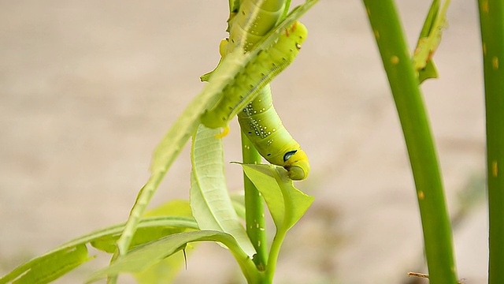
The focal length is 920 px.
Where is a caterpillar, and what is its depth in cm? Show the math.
Position in the image: (255, 76)
Edge pixels: (206, 126), (305, 27)
Apparent size = sqrt((305 - 206)^2 + (126 - 27)^2) = 140 px
True size: about 4.5 cm
Distance from the camera = focal length * true size / apparent size = 920 * 4.5 / 140 = 29.6 cm
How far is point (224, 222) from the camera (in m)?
0.36
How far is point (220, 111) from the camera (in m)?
0.30
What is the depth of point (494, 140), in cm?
29.6
